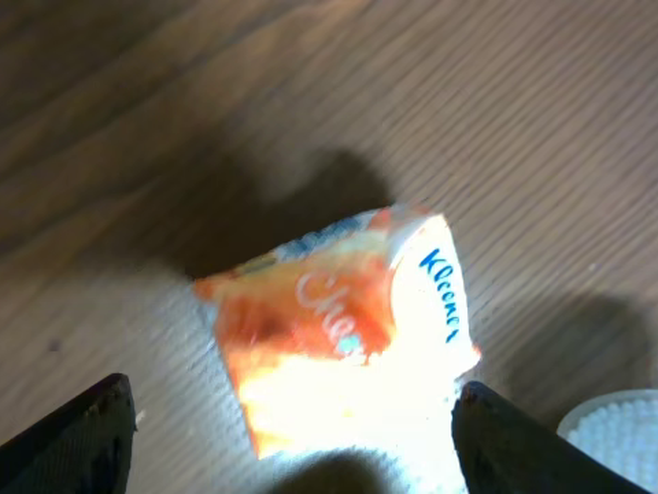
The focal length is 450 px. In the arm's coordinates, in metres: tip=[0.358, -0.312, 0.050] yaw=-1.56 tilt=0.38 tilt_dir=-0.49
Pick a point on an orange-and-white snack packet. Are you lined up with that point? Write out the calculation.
Orange-and-white snack packet: at (342, 310)
Going straight down, the gripper lands at: (279, 366)
Gap right in the image ≈ 0.015 m
Gap up in the image ≈ 0.016 m
Image right, in the arm's axes = (cos(yaw), sin(yaw)) = (cos(-1.56), sin(-1.56)) = (0.011, -1.000)
Image up, in the arm's axes = (-sin(yaw), cos(yaw)) = (1.000, 0.011)
Move = gap right × image right + gap up × image up = 0.015 × (0.011, -1.000) + 0.016 × (1.000, 0.011) = (0.016, -0.015) m
Target = tip + move = (0.358, -0.312) + (0.016, -0.015) = (0.374, -0.327) m
Distance to move = √(0.016² + (-0.015)²) = 0.022 m
Lined up (within 0.02 m)? 0.022 ≥ 0.02, so no
